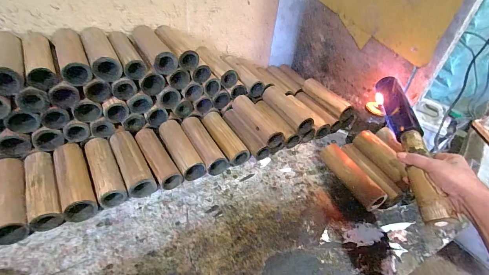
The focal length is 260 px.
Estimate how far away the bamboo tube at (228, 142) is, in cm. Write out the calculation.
Edge pixels: (209, 112), (243, 163)
True size ~ 16.5 cm
Size in pixels = sqrt((243 - 209)**2 + (163 - 112)**2) = 61 px
Depth = focal length * true size / size in pixels = 260 * 16.5 / 61 = 70.3 cm
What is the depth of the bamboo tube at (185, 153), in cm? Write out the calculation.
Edge pixels: (164, 122), (198, 178)
True size ~ 16.3 cm
Size in pixels = sqrt((198 - 164)**2 + (178 - 122)**2) = 66 px
Depth = focal length * true size / size in pixels = 260 * 16.3 / 66 = 64.2 cm
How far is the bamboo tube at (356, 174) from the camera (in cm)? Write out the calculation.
Edge pixels: (325, 147), (380, 205)
True size ~ 19.8 cm
Size in pixels = sqrt((380 - 325)**2 + (205 - 147)**2) = 80 px
Depth = focal length * true size / size in pixels = 260 * 19.8 / 80 = 64.3 cm
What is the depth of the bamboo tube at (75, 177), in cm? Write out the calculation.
Edge pixels: (63, 145), (83, 220)
True size ~ 15.9 cm
Size in pixels = sqrt((83 - 63)**2 + (220 - 145)**2) = 78 px
Depth = focal length * true size / size in pixels = 260 * 15.9 / 78 = 53.0 cm
